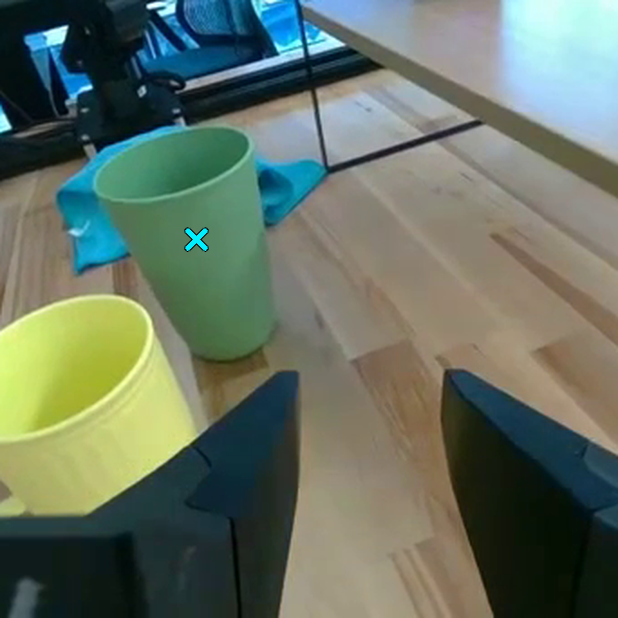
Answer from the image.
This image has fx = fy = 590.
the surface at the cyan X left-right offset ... left: 8 centimeters
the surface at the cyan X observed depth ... 29 centimeters
